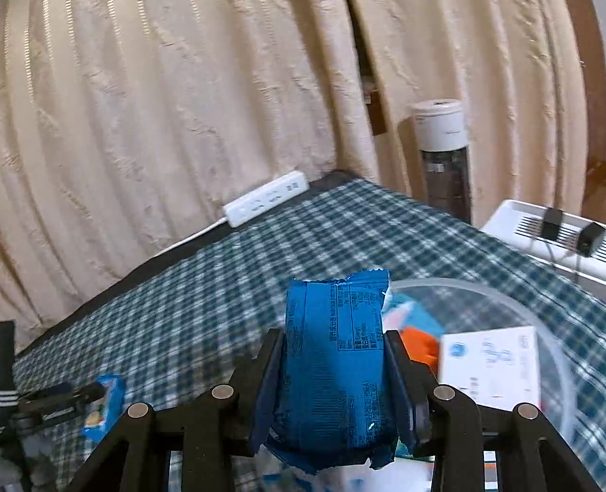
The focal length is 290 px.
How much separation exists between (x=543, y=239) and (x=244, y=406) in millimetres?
580

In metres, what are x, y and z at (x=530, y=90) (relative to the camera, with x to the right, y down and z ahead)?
(0.686, -0.503, 0.602)

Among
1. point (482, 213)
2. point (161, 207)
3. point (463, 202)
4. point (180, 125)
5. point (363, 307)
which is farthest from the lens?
point (482, 213)

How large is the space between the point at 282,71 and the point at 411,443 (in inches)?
24.57

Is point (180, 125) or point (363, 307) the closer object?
point (363, 307)

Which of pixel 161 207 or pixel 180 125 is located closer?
pixel 180 125

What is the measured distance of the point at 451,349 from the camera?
0.159m

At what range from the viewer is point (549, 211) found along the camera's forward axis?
414 mm

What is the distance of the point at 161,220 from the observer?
1.895ft

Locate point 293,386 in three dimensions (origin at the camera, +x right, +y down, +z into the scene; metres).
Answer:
(-0.004, 0.049, 0.094)

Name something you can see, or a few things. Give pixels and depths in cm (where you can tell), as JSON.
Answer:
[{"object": "dark blue snack packet", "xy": [333, 371], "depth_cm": 9.6}, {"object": "tall white-topped appliance", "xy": [442, 153], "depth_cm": 55.3}, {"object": "clear round plastic container", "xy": [553, 346]}, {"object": "white box", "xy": [492, 366], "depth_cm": 13.5}]

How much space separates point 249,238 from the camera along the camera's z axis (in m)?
0.522

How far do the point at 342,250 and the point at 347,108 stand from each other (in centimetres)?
31.8

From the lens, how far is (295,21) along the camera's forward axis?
48.2 cm

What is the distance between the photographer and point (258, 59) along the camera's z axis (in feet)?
1.510

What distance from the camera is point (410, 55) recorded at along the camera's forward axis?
54.6 centimetres

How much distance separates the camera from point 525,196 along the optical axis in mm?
761

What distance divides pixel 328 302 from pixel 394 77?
65.0 cm
